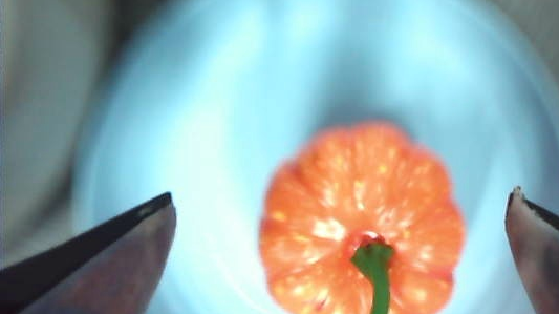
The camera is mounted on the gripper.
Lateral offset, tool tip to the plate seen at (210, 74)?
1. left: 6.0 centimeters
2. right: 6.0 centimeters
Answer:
1
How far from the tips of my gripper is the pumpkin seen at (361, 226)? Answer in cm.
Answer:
2.7 centimeters.
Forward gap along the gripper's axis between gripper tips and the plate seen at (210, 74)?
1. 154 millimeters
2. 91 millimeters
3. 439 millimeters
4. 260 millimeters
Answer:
2
